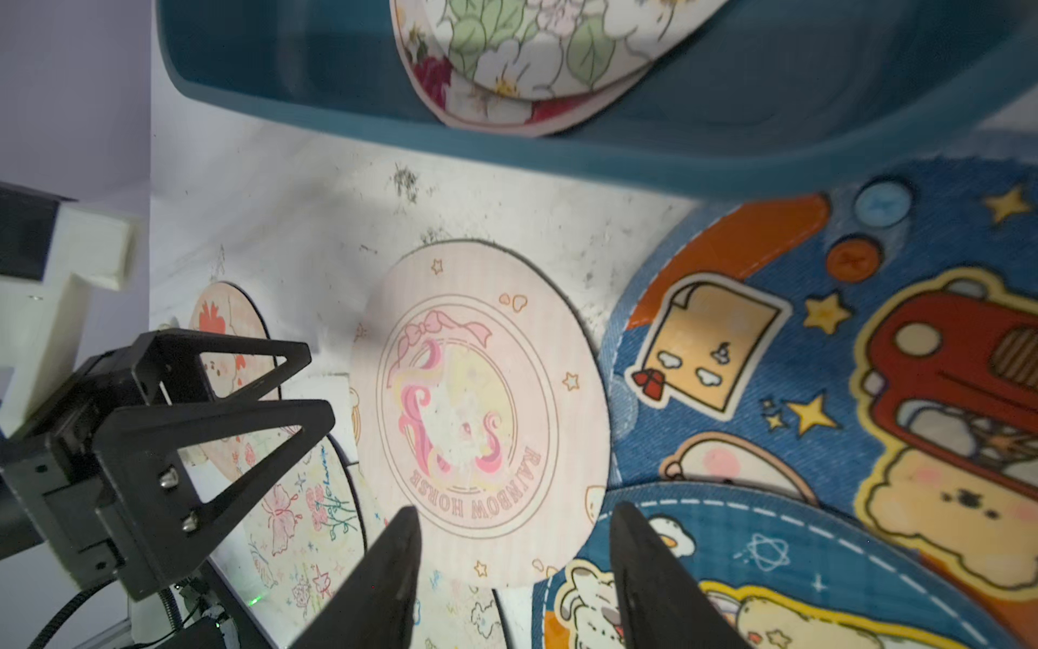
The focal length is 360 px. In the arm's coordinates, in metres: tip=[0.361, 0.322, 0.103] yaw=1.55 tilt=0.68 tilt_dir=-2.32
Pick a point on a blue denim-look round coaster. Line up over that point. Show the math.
Blue denim-look round coaster: at (842, 348)
Going straight down, the gripper lands at: (608, 435)
Offset right in the picture ~ 0.080 m
Offset up in the picture ~ 0.042 m
Picture right, in the arm's axes = (cos(yaw), sin(yaw)) = (cos(1.55), sin(1.55)) = (0.021, 1.000)
Picture up, in the arm's axes = (-sin(yaw), cos(yaw)) = (-1.000, 0.021)
Move = offset right * picture right + offset up * picture up = 0.080 * (0.021, 1.000) + 0.042 * (-1.000, 0.021) = (-0.040, 0.081) m
Target = tip + move = (0.361, 0.322) + (-0.040, 0.081) = (0.321, 0.403) m
Length of the move = sqrt((-0.040)**2 + 0.081**2) = 0.090 m
Already lined up (within 0.02 m)? 0.090 >= 0.02, so no
